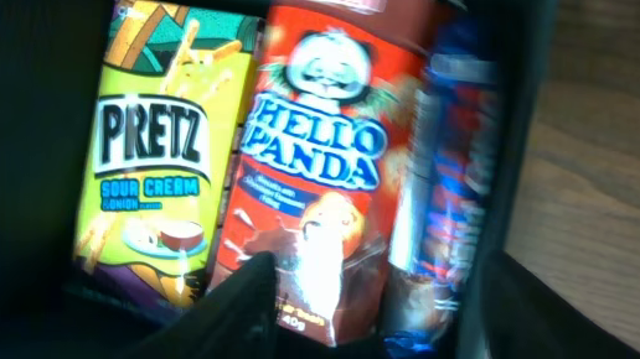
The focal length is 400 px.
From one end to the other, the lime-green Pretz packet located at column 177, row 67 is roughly 14.0 centimeters.
